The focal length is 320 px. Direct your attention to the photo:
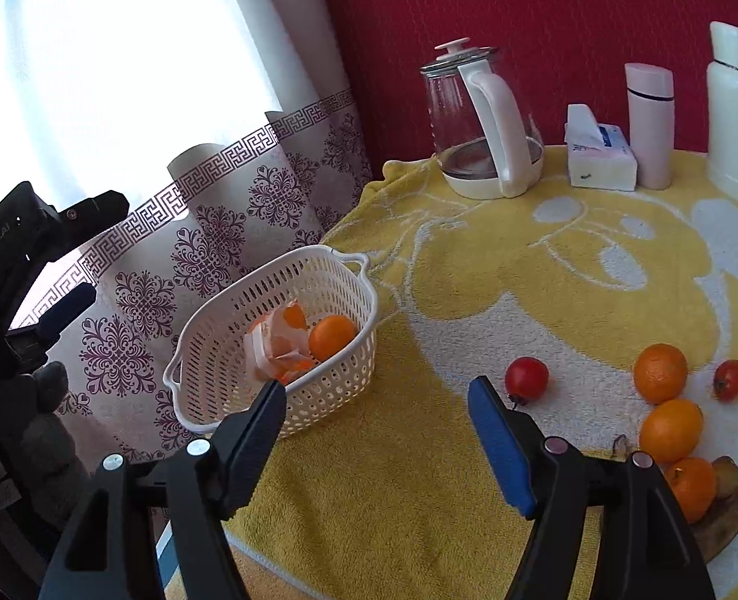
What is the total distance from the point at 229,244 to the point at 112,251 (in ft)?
0.82

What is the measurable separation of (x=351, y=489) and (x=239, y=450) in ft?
0.45

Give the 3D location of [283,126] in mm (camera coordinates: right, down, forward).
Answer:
(-203, -405, 655)

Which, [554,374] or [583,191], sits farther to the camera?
[583,191]

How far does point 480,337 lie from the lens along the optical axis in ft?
0.79

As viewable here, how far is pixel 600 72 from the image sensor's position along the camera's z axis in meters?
0.44

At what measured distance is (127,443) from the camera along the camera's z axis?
361 mm

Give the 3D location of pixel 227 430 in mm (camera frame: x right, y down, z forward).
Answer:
(-41, 38, 82)

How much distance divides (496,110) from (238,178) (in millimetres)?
499

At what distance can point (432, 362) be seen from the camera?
0.24 metres

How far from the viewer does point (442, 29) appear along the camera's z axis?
22.64 inches

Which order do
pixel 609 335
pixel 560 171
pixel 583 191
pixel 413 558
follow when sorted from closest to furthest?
1. pixel 413 558
2. pixel 609 335
3. pixel 583 191
4. pixel 560 171

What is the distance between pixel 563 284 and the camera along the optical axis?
23.7 centimetres

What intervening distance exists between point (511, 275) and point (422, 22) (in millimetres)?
762

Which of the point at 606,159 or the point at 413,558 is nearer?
the point at 413,558

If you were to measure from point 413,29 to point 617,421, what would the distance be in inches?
35.89

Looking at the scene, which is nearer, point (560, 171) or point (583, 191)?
point (583, 191)

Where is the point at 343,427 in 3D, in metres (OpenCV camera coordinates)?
(-0.019, 0.092, 0.220)

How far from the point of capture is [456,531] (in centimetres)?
14.1

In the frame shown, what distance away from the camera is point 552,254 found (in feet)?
0.85

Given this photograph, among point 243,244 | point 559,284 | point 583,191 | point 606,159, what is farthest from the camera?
point 243,244

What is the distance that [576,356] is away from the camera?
19.1 centimetres

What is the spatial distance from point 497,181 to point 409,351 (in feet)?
0.81
